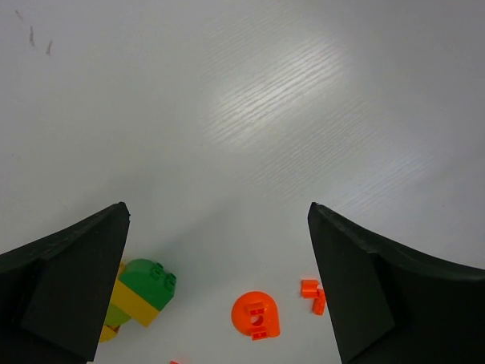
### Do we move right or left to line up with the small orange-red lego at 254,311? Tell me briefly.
In this image, the small orange-red lego at 254,311 sits on the gripper's right.

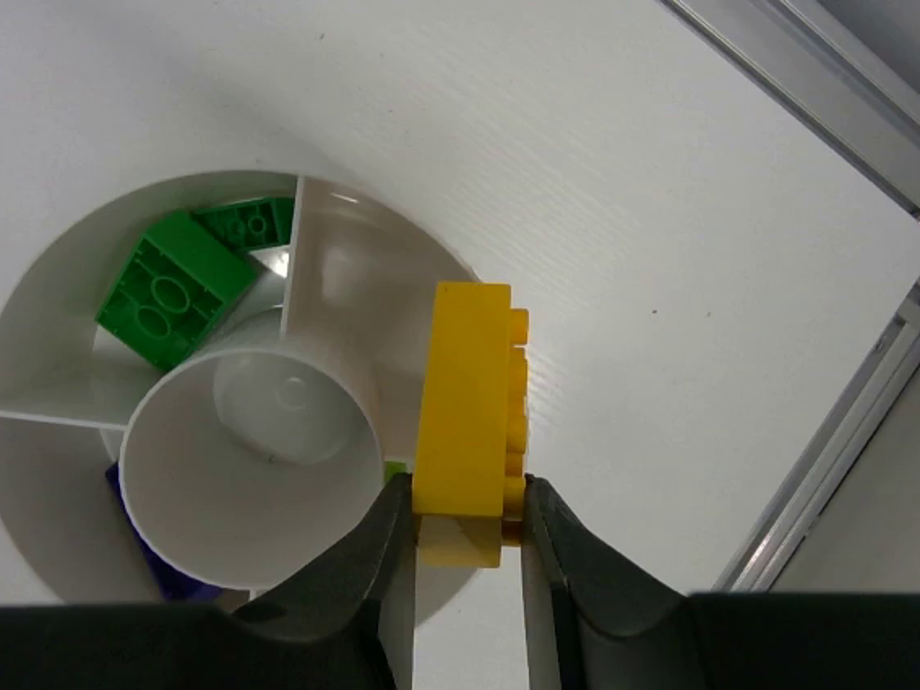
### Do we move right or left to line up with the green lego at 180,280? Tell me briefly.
In this image, the green lego at 180,280 sits on the gripper's left.

